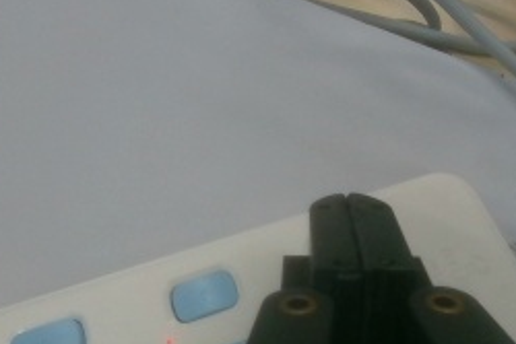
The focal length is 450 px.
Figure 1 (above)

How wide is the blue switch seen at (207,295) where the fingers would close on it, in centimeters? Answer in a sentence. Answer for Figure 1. For the blue switch seen at (207,295), the width is 1.1 cm.
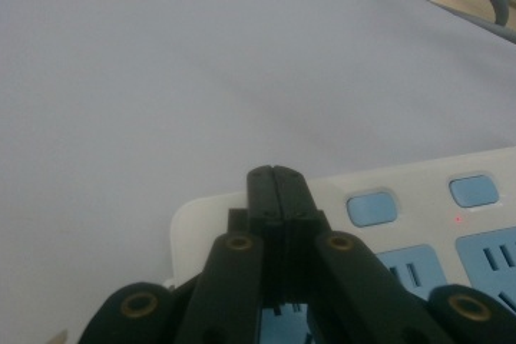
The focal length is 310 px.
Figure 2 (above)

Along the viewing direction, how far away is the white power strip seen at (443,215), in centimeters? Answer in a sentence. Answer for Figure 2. The white power strip seen at (443,215) lies at roughly 11.5 cm from the camera.
